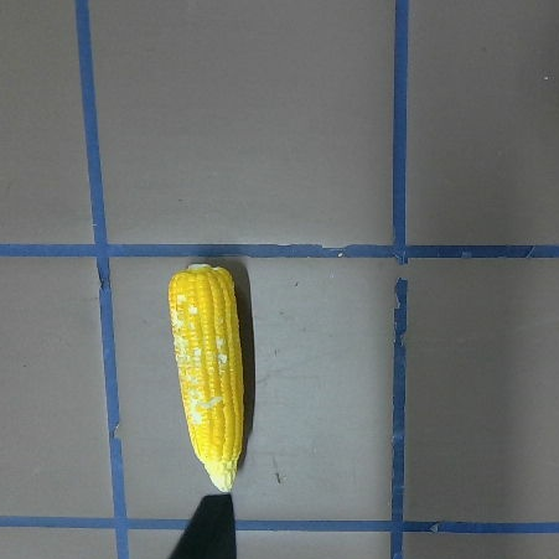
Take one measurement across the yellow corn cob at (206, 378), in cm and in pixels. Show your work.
Physical size ≈ 4.8 cm
Endpoints: (180, 382), (242, 374)
Apparent size = √((242 − 180)² + (382 − 374)²) = 63 px
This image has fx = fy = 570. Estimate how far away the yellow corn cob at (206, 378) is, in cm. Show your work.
Distance = focal length × physical size / apparent size = 570 × 4.8 / 63 = 43.4 cm
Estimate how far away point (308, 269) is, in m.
0.468
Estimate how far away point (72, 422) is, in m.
0.495
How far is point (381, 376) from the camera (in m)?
0.483
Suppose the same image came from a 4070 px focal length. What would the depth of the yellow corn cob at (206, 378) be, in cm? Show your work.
Distance = focal length × physical size / apparent size = 4070 × 4.8 / 63 = 310.1 cm
